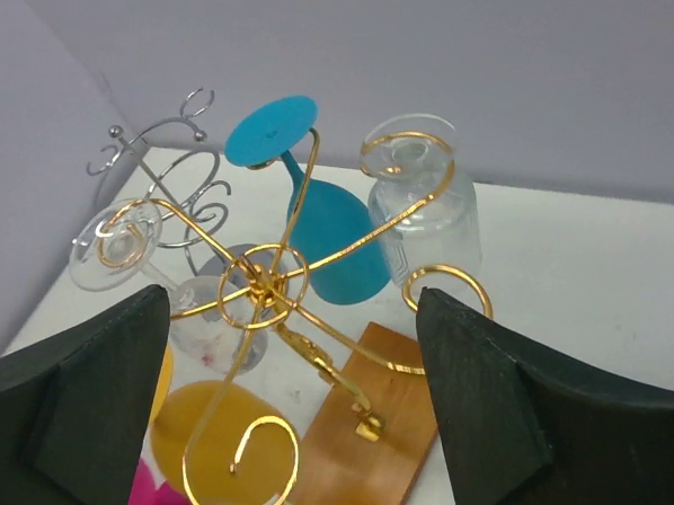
- Determine how far the end effector tips are from the wooden block seen at <356, 471>. Reply in plain English.
- The gap is 410 mm.
